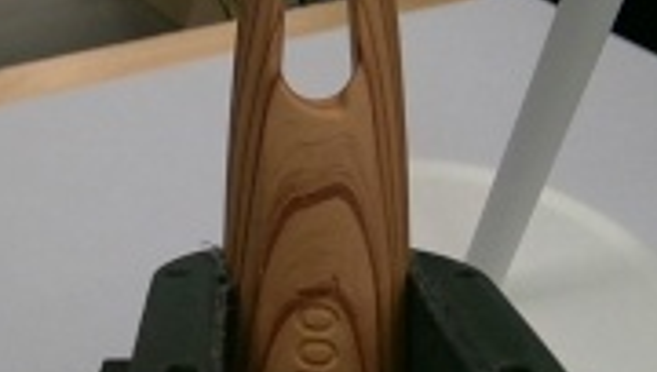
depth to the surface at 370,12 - 10 cm.
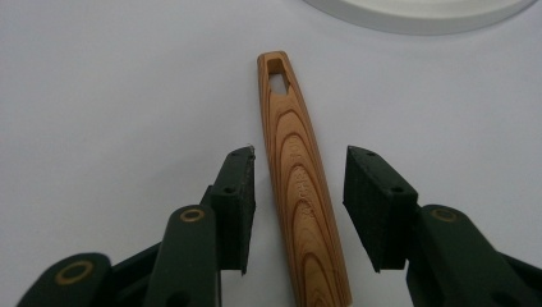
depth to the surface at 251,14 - 16 cm.
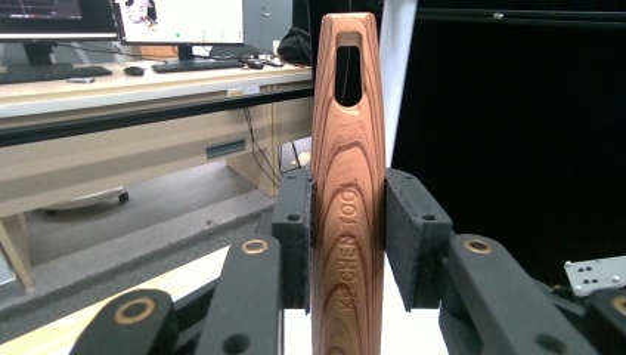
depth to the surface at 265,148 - 179 cm.
